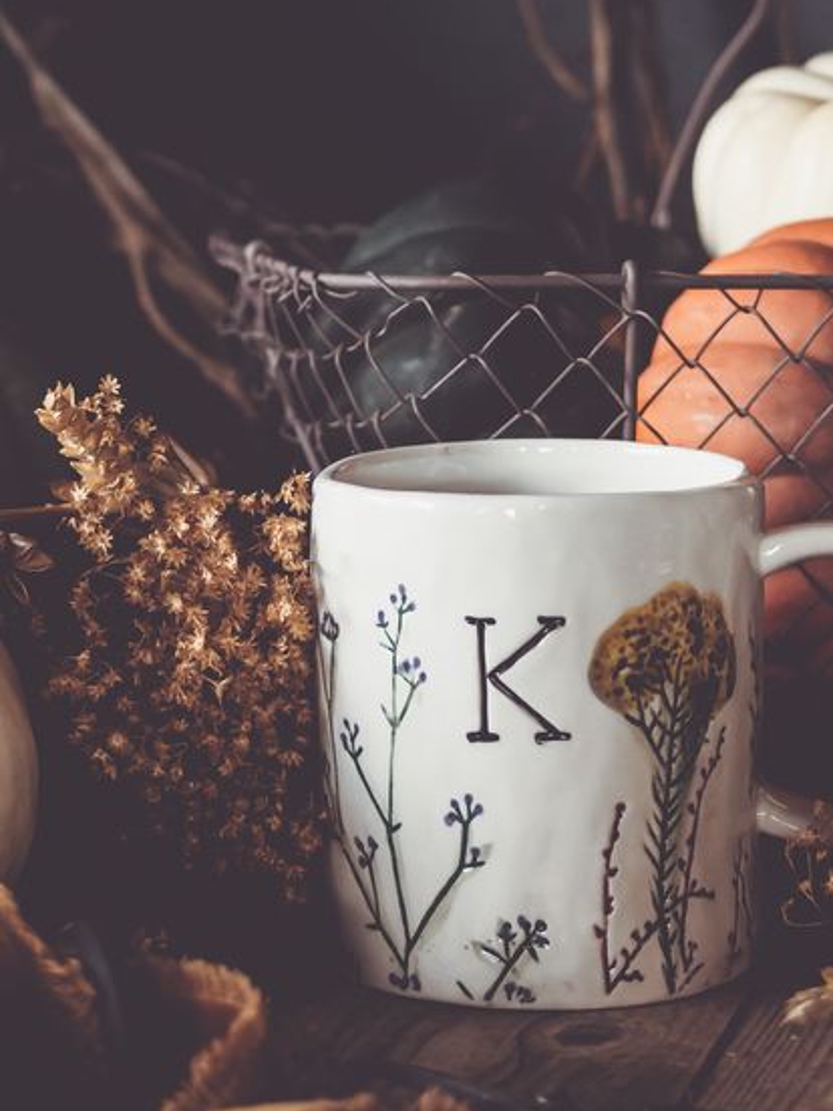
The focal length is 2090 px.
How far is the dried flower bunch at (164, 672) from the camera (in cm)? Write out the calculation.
Edges: (60, 385), (304, 900)
True span ~ 16.9 cm
Apparent span = sqrt((304 - 60)**2 + (900 - 385)**2) = 570 px
Depth = focal length * true span / apparent span = 2090 * 16.9 / 570 = 62.0 cm
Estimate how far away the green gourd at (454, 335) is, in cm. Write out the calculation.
Edges: (328, 322), (615, 322)
True span ~ 10.6 cm
Apparent span = 615 - 328 = 287 px
Depth = focal length * true span / apparent span = 2090 * 10.6 / 287 = 77.2 cm
